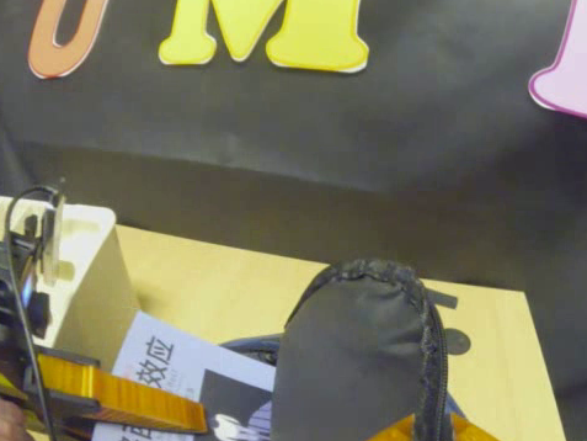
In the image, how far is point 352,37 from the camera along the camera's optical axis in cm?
49.0

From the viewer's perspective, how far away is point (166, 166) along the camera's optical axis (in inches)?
27.77

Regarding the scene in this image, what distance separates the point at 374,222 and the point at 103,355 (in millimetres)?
451

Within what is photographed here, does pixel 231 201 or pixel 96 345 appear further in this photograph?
pixel 231 201

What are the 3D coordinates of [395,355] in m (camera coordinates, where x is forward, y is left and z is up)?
(0.150, -0.039, -0.061)

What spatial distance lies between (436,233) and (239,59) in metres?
0.429

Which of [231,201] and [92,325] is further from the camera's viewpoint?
[231,201]

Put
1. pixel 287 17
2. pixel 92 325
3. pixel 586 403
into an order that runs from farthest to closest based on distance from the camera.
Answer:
pixel 586 403 > pixel 287 17 > pixel 92 325

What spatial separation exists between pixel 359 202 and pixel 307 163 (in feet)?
0.340

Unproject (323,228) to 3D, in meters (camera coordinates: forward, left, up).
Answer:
(0.658, -0.048, -0.014)

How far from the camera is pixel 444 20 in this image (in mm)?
429

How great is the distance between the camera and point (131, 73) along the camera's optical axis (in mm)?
650

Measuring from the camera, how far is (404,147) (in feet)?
1.733

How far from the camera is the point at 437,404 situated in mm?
119

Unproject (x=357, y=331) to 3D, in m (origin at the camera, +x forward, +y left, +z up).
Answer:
(0.172, -0.027, -0.055)

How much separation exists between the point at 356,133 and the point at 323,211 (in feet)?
0.500

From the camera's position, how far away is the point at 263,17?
0.525 m

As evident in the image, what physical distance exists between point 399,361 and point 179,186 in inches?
25.19

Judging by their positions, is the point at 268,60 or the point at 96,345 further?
the point at 268,60

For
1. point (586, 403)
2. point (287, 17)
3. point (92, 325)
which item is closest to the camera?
point (92, 325)

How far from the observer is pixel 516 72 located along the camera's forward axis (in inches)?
16.37

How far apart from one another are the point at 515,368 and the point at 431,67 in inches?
18.89

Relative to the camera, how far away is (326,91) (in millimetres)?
538
